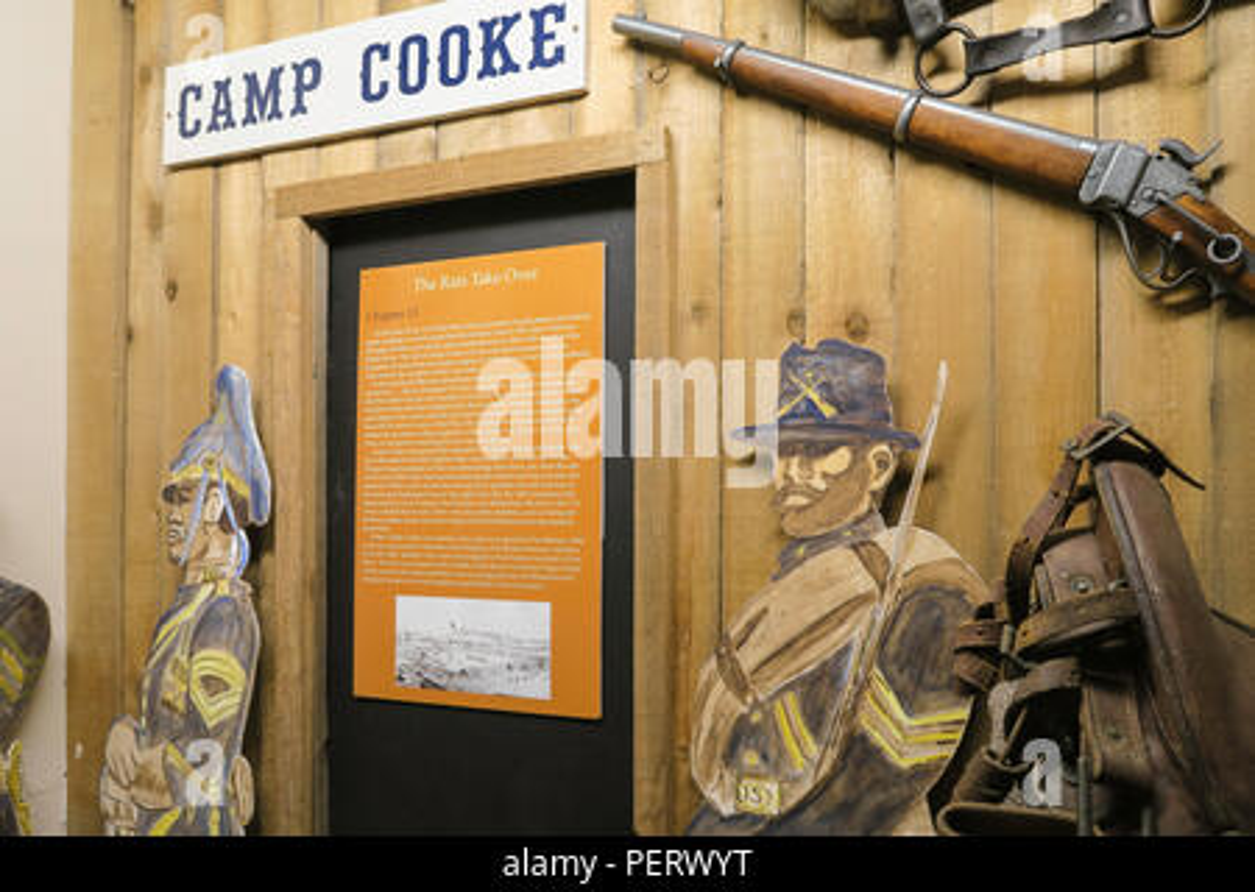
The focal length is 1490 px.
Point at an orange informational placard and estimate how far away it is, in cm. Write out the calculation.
Pixel: (483, 483)
Edges: (478, 706), (483, 260)
Span in pixels = √((483 − 478)² + (706 − 260)²) = 446 px
Physical span ≈ 61.6 cm
Distance = focal length × physical span ÷ span in pixels = 1490 × 61.6 ÷ 446 = 205.8 cm
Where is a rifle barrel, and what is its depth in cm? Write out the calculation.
Pixel: (882, 110)
Edges: (614, 20), (1089, 165)
Span in pixels = √((1089 − 614)² + (165 − 20)²) = 497 px
Physical span ≈ 57.9 cm
Distance = focal length × physical span ÷ span in pixels = 1490 × 57.9 ÷ 497 = 173.6 cm
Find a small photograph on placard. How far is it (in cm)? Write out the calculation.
Pixel: (475, 645)
Edges: (397, 636), (550, 653)
Span in pixels = √((550 − 397)² + (653 − 636)²) = 154 px
Physical span ≈ 21.2 cm
Distance = focal length × physical span ÷ span in pixels = 1490 × 21.2 ÷ 154 = 205.1 cm
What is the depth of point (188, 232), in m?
2.294
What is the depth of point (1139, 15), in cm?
162.7
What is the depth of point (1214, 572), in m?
1.637
